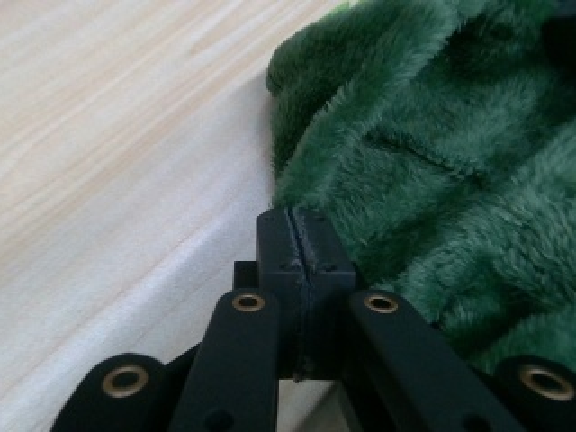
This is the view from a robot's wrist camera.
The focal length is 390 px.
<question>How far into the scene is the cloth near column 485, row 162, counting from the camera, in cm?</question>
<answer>From the lens, the cloth near column 485, row 162 is about 11 cm away.</answer>
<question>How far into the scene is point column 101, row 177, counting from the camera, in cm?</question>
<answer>From the lens, point column 101, row 177 is about 13 cm away.</answer>
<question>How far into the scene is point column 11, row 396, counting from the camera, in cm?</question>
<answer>From the lens, point column 11, row 396 is about 10 cm away.</answer>
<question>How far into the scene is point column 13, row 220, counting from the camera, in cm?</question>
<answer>From the lens, point column 13, row 220 is about 12 cm away.</answer>
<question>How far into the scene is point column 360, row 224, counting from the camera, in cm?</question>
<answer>From the lens, point column 360, row 224 is about 10 cm away.</answer>
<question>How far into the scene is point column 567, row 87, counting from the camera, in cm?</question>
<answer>From the lens, point column 567, row 87 is about 12 cm away.</answer>
